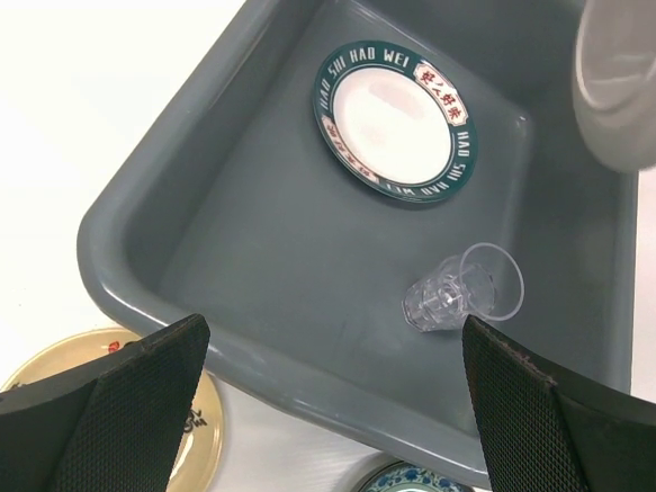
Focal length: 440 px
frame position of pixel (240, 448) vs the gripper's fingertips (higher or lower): Lower.
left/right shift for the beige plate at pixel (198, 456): Left 11 cm.
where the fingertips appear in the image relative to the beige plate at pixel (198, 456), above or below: Above.
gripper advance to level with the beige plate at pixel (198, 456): 2 cm.
